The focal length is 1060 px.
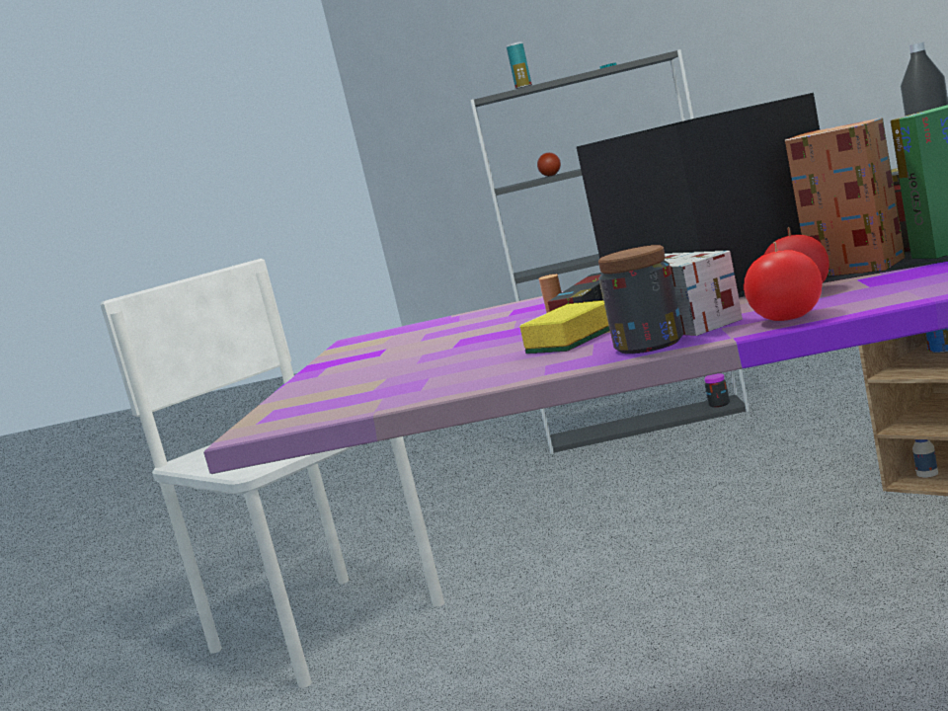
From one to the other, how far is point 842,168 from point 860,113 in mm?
3226

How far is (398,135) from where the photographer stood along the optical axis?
20.396 ft

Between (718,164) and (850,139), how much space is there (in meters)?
0.156

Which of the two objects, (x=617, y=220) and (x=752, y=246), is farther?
(x=617, y=220)

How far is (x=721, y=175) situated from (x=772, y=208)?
85mm

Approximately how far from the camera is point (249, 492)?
2.111 m

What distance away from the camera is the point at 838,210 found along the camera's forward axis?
4.158ft

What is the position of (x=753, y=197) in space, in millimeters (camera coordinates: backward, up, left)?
(-1327, 197, -351)

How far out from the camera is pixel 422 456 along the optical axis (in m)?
3.744

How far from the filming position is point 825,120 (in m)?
4.309

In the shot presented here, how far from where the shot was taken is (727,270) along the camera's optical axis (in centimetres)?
115.9

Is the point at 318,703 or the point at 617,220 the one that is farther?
the point at 318,703

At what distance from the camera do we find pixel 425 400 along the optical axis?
45.07 inches

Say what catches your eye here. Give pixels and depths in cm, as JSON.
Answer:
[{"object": "jar", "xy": [640, 299], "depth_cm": 110.6}, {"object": "sponge", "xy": [565, 328], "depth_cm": 122.3}]

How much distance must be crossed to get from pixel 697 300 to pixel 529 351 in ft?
0.717

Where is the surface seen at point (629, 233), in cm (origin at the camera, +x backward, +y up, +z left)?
(-148.0, 17.0, -21.7)

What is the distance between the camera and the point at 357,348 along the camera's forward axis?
5.343ft

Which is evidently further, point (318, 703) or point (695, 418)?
point (695, 418)
